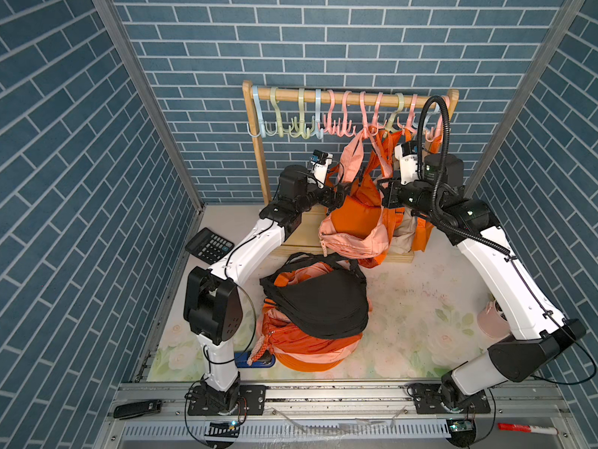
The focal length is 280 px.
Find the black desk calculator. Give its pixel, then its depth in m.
(206, 246), 1.057 m
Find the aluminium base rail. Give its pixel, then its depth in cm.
(534, 417), 76.7 cm
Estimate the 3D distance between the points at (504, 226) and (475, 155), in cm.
29.2
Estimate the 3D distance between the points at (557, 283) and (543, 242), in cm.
12.1
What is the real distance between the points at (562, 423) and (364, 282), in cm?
62.8
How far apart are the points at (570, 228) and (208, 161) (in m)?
1.197
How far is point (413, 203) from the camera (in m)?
0.582
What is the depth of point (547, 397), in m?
0.775
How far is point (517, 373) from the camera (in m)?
0.449
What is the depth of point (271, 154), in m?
1.066
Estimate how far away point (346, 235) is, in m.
0.856
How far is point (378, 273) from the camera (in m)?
1.008
